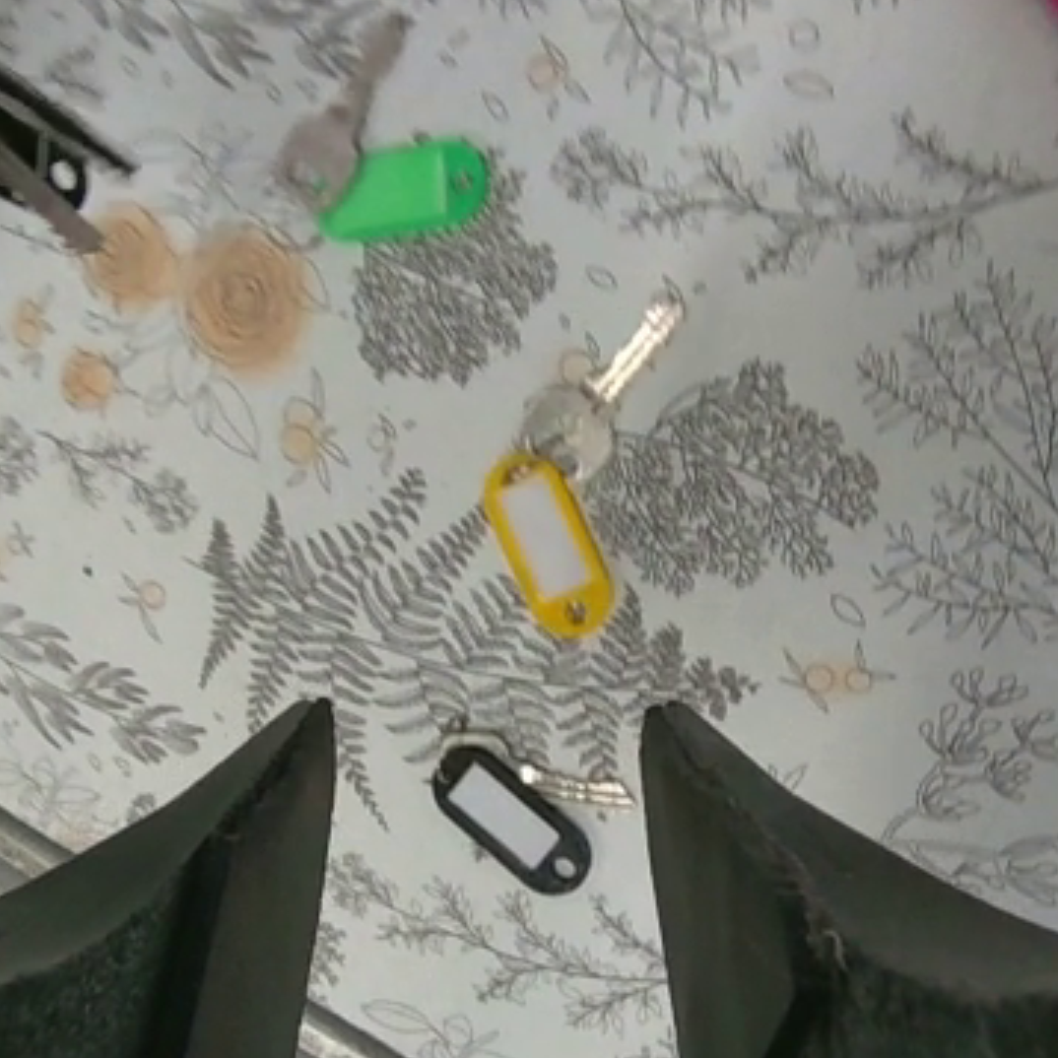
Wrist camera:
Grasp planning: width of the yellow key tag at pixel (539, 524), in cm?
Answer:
I'd say 2.1 cm.
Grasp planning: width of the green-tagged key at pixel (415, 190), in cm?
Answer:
I'd say 2.3 cm.
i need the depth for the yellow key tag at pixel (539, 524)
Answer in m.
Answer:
0.292 m or so.
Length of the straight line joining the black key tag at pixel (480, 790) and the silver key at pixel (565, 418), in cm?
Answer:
Just about 10.0 cm.
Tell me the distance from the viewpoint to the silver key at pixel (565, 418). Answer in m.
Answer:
I'd say 0.289 m.
